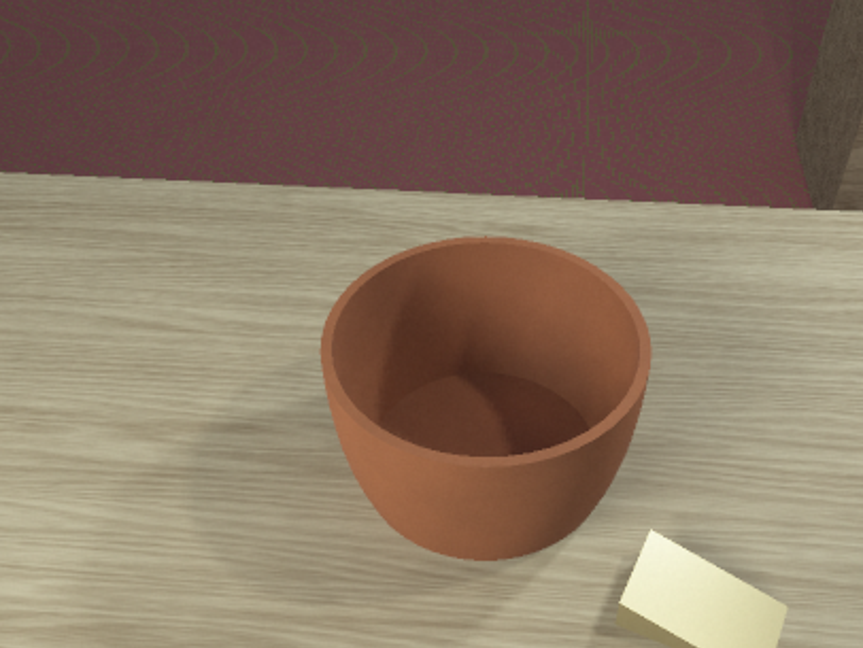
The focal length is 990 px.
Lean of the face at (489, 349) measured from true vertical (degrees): 14
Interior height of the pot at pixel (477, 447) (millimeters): 81
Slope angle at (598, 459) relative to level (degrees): 87
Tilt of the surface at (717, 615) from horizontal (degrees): 15
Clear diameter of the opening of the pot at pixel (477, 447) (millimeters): 136
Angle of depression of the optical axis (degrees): 43
